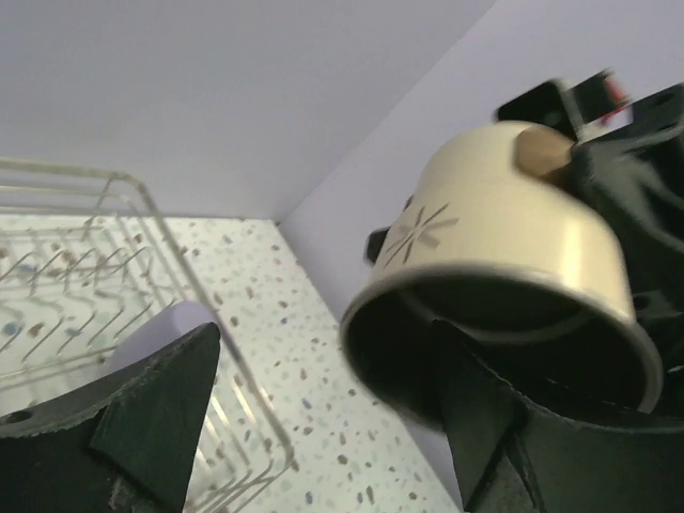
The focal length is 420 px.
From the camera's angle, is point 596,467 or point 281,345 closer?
point 596,467

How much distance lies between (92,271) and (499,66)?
2.334 ft

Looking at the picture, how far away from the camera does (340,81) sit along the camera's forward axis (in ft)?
2.20

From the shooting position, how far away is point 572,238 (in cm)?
9.4

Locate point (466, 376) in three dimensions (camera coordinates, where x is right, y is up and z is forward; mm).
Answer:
(31, -30, 108)

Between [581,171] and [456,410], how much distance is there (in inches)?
2.83

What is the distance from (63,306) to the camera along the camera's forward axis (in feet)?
1.55

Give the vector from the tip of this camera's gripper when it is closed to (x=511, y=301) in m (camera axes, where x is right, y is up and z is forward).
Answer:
(0.067, 0.009, 0.002)

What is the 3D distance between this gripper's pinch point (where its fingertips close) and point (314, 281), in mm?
758

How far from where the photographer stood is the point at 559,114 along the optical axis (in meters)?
0.23

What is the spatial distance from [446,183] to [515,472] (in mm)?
78

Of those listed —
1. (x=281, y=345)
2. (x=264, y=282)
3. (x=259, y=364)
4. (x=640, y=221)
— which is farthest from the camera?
(x=264, y=282)

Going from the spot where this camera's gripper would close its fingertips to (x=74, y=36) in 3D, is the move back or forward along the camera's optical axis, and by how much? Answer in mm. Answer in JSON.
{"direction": "forward", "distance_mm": 239}

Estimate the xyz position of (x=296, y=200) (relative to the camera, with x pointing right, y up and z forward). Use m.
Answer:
(-0.115, 0.131, 0.917)

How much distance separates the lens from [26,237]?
49.1 cm

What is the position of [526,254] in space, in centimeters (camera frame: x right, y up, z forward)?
(3.8, 0.1, 8.8)

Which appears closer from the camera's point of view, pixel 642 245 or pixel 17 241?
pixel 642 245

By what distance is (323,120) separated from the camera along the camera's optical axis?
72.7 cm

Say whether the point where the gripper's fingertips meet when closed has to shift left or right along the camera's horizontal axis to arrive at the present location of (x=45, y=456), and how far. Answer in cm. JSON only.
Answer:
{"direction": "left", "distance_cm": 3.7}

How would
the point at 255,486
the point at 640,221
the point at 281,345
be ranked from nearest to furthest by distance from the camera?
1. the point at 640,221
2. the point at 255,486
3. the point at 281,345

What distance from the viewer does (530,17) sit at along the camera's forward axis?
687 millimetres

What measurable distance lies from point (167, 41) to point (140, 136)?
0.14 m

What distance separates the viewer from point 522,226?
0.312 ft

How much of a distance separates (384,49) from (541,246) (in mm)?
665

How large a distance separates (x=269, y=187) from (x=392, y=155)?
251mm

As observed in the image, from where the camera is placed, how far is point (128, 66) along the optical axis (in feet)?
1.45

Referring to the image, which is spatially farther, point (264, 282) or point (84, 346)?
point (264, 282)
